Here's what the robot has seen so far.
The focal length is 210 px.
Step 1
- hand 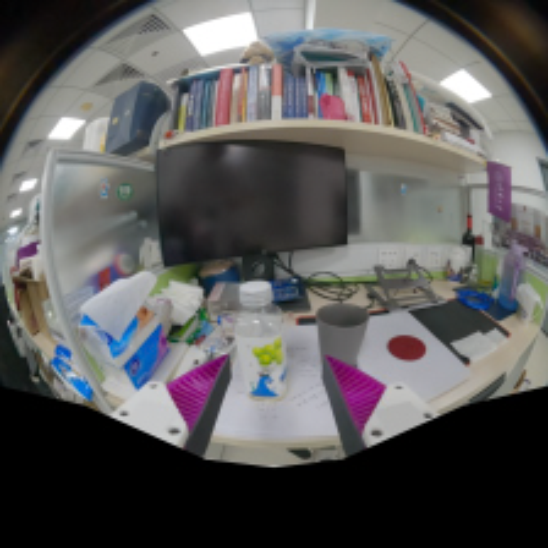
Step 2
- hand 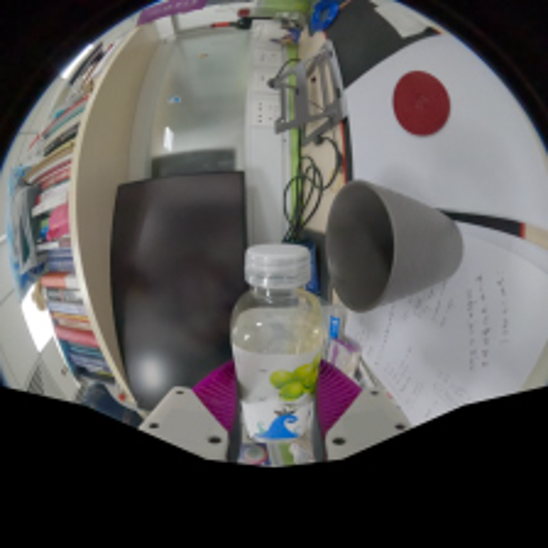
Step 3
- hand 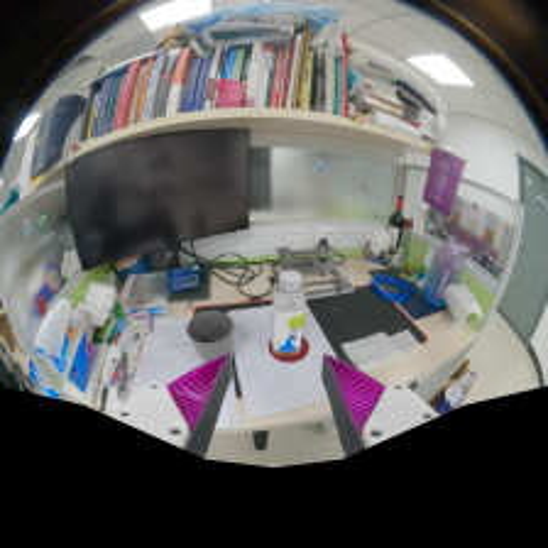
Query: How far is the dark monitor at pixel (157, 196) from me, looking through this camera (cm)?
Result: The dark monitor at pixel (157, 196) sits about 56.1 cm away.
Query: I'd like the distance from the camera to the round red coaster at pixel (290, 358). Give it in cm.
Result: The depth is 48.4 cm.
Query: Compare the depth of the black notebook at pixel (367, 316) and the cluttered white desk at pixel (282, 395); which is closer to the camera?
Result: Should be the cluttered white desk.
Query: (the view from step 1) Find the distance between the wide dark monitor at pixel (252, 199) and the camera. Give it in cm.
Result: That's 55.6 cm.
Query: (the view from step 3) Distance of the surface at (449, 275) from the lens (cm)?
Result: The camera is 53.9 cm from the surface at (449, 275).
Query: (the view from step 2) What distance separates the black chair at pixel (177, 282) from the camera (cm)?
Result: Approximately 47.7 cm.
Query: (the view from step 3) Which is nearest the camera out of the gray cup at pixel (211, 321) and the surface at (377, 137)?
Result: The gray cup at pixel (211, 321) is nearer the lens.
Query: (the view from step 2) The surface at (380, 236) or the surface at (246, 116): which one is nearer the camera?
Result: The surface at (380, 236) is nearer the lens.
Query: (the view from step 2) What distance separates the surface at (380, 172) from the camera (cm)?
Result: Depth: 25.6 cm.
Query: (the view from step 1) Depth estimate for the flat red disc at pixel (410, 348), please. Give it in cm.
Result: I'd say 32.2 cm.
